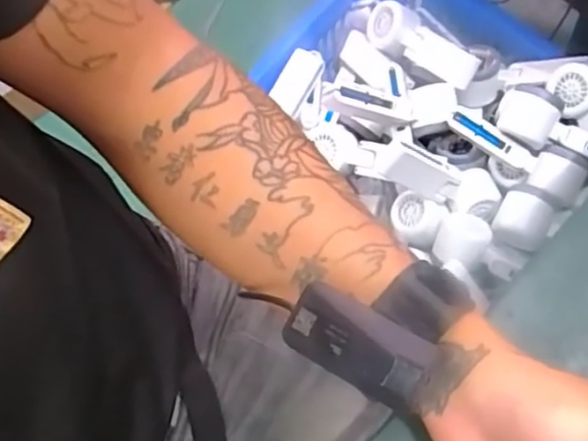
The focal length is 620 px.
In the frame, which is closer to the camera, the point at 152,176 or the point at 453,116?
the point at 152,176

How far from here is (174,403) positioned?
1.480ft

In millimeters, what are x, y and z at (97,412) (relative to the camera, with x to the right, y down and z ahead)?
(-119, 118, 383)

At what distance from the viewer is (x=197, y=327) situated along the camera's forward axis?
0.471 metres

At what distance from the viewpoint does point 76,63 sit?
0.303m

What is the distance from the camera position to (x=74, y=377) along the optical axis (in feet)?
1.137

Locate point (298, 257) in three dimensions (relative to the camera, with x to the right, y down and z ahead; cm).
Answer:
(0.3, 1.9, 31.0)

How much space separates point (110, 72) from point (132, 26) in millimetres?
23

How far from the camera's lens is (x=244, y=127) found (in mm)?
325

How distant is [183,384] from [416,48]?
51.8 centimetres

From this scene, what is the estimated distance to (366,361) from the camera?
0.253 metres

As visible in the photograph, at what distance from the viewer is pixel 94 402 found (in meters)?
0.380

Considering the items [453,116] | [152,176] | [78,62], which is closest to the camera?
[78,62]

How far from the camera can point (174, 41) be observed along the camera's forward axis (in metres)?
0.329

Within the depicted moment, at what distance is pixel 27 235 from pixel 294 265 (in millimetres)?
116

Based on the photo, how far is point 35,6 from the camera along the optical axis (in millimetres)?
271

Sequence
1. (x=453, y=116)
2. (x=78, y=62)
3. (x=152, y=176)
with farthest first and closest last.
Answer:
(x=453, y=116), (x=152, y=176), (x=78, y=62)

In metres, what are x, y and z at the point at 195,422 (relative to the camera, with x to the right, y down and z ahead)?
(-0.074, 0.152, 0.463)

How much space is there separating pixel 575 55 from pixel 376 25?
0.789 ft

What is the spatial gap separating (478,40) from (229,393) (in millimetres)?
564

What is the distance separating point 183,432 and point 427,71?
1.720 feet

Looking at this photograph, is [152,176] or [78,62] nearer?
[78,62]
